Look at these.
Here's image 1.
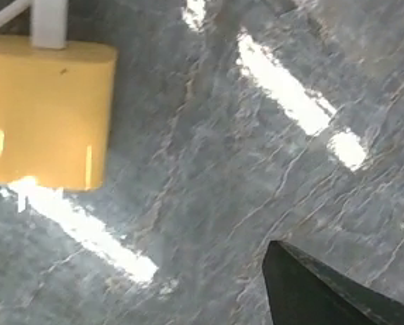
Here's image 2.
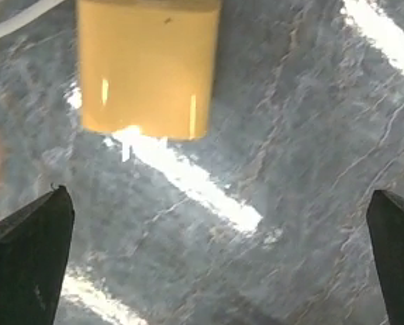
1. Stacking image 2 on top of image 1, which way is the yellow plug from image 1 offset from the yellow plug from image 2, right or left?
Left.
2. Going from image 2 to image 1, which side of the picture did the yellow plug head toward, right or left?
Left.
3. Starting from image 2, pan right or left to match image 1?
Right.
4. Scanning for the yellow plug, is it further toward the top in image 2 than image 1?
Yes.
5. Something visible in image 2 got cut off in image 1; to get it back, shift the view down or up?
Down.
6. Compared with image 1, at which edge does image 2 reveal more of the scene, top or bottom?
Bottom.
